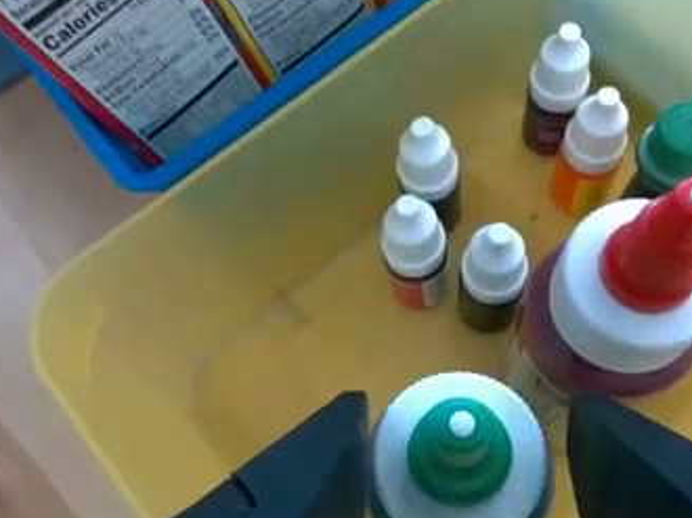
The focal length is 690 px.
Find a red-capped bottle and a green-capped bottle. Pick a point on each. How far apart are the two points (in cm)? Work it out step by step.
Red-capped bottle: at (642, 284), depth ≈ 10.3 cm
Green-capped bottle: at (458, 456), depth ≈ 9.7 cm
Difference across the image ≈ 3.7 cm
Depth difference = 10.3 - 9.7 = 0.6 cm
Distance = √(difference across the image² + depth difference²) = √(3.7² + 0.6²) = 3.7 cm
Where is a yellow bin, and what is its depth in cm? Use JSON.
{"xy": [173, 334], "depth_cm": 19.3}
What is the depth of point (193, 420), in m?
0.21
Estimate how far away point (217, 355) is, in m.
0.21
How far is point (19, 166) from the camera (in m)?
0.24
